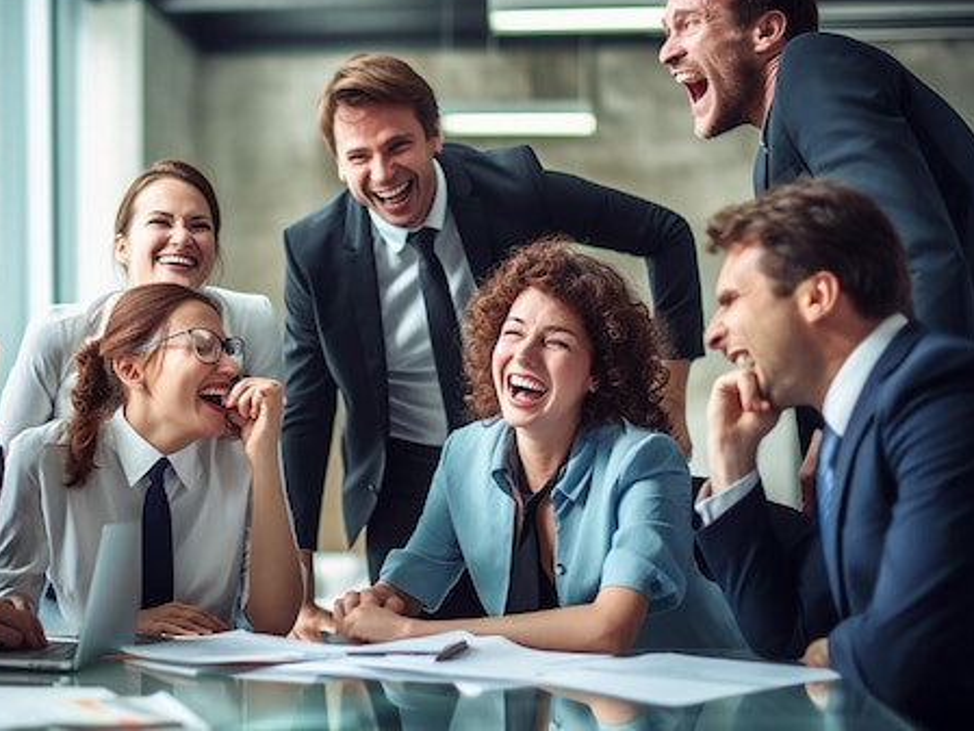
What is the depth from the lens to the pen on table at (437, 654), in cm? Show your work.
Edge pixels: (349, 656), (469, 646)
Actual span across the line of sight ≈ 16.0 cm
Span in pixels = √((469 − 349)² + (656 − 646)²) = 120 px
Focal length ≈ 1580 px
Depth = focal length × actual span ÷ span in pixels = 1580 × 16.0 ÷ 120 = 210.7 cm
